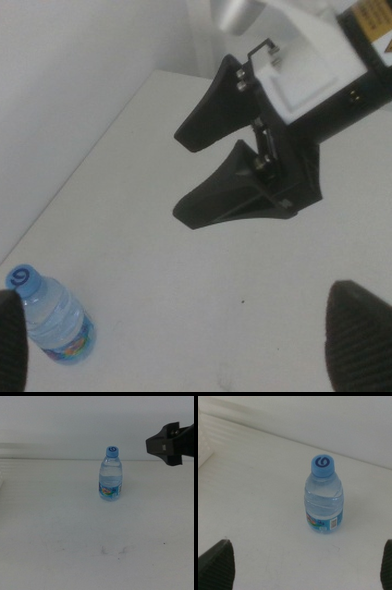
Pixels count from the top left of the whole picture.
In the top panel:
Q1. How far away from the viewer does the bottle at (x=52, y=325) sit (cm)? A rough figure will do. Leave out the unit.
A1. 51

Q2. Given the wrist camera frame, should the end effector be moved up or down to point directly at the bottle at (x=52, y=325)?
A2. down

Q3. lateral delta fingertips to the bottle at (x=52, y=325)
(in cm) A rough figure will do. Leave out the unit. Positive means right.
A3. -11

